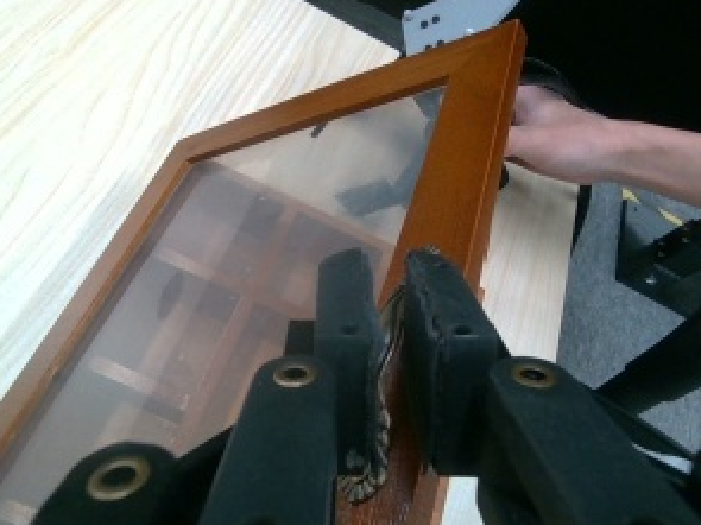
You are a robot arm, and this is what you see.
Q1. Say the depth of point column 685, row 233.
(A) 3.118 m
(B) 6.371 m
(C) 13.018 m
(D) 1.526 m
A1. D

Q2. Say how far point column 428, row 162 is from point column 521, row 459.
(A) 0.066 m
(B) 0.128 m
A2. B

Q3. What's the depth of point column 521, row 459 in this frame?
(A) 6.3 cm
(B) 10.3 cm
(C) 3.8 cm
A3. A

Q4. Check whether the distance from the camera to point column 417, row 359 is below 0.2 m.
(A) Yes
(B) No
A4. A

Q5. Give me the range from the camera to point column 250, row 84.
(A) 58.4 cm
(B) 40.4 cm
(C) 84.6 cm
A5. B

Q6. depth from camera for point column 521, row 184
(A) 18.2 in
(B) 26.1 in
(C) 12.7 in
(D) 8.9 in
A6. A

